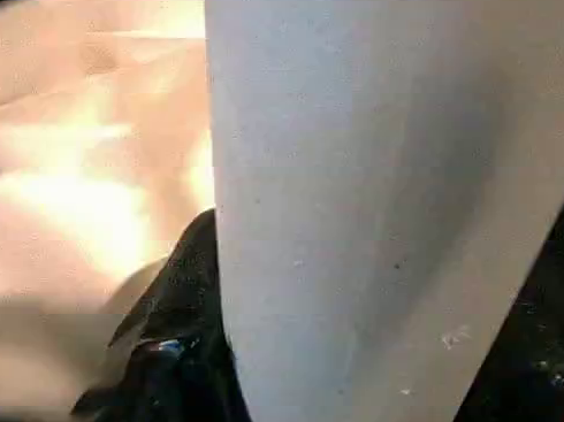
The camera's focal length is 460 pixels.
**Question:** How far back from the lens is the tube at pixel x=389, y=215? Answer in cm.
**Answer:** 5.0 centimeters.

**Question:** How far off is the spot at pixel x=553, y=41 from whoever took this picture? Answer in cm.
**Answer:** 4.1 centimeters.

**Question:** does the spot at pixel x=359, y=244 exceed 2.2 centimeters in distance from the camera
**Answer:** Yep.

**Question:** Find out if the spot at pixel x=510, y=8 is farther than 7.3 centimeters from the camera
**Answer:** Nope.

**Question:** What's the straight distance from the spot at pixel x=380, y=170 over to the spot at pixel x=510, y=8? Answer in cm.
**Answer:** 1.9 centimeters.

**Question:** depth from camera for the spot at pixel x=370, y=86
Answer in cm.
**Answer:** 4.3 centimeters.

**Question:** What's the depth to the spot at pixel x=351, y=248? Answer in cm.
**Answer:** 5.3 centimeters.

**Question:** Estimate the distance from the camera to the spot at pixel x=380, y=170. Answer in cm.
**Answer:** 4.7 centimeters.

